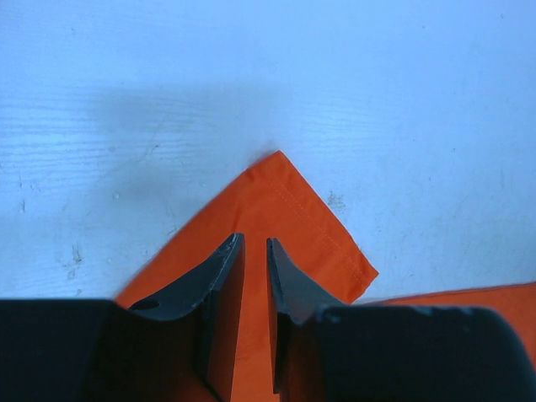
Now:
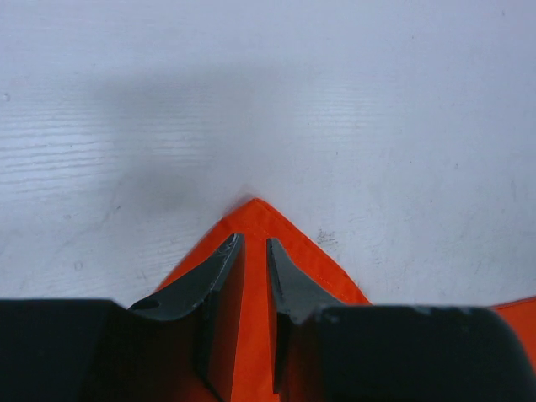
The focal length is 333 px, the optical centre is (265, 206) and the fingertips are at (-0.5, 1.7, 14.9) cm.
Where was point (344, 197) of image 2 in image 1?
[353, 165]
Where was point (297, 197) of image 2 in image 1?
[313, 158]
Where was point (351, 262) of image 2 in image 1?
[356, 226]
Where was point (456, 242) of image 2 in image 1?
[449, 221]
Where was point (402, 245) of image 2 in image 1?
[402, 217]
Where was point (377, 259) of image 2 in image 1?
[378, 227]
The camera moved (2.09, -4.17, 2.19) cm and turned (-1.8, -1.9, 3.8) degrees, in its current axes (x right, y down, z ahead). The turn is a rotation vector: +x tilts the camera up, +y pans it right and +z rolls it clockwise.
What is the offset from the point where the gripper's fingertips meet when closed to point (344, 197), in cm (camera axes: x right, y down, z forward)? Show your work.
Match in image 1: (353, 165)
Lens distortion: small
Without the rotation = (353, 165) rotated by (1.8, 1.9, -3.8) degrees = (362, 148)
Disparity in y = 148 - 197 = -49 px
Pixels from centre = 148 - 206 = -58 px
Depth = (focal length * move down - pixels from centre * move ahead) / disparity = (333 * (-4.17) - (-58) * 2.19) / (-49) = (-1388.61 - (-127.02)) / (-49) = -1261.59 / (-49) = 25.7 cm
Right of the camera = (x - centre x) * depth / focal length = (344 - 265) * 25.7 / 333 = 6.1 cm
Down from the camera = (y - centre y) * depth / focal length = (197 - 206) * 25.7 / 333 = -0.7 cm
Offset = (right, down, depth) - fingertips = (6.1, -0.7, 25.7) - (-0.5, 1.7, 14.9) = (6.6, -2.4, 10.8) cm
Is that point where the fingertips would close? no
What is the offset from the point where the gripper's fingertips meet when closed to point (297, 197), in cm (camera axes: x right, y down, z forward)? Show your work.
Match in image 1: (313, 158)
Lens distortion: small
Without the rotation = (313, 158) rotated by (1.8, 1.9, -3.8) degrees = (321, 144)
Disparity in y = 144 - 197 = -53 px
Pixels from centre = 144 - 206 = -62 px
Depth = (focal length * move down - pixels from centre * move ahead) / disparity = (333 * (-4.17) - (-62) * 2.19) / (-53) = (-1388.61 - (-135.78)) / (-53) = -1252.83 / (-53) = 23.6 cm
Right of the camera = (x - centre x) * depth / focal length = (297 - 265) * 23.6 / 333 = 2.3 cm
Down from the camera = (y - centre y) * depth / focal length = (197 - 206) * 23.6 / 333 = -0.6 cm
Offset = (right, down, depth) - fingertips = (2.3, -0.6, 23.6) - (-0.5, 1.7, 14.9) = (2.8, -2.3, 8.7) cm
Is that point where the fingertips would close? no
